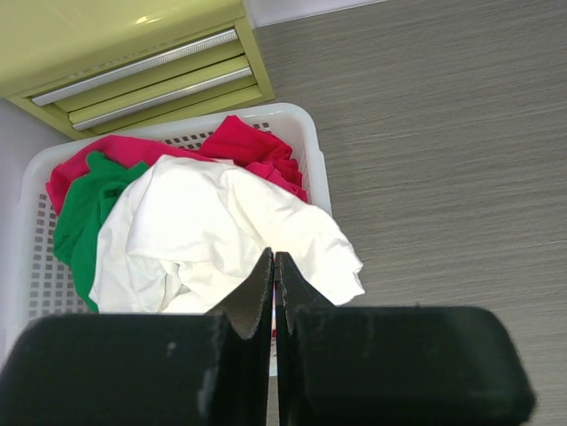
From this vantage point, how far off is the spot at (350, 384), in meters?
0.030 m

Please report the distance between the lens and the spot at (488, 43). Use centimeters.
45.7 cm

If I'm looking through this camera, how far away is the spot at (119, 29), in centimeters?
32.7 cm

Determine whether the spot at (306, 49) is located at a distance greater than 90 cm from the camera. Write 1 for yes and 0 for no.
0

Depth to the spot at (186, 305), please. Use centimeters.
32.9 cm

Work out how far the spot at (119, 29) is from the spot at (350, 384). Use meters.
0.388 m

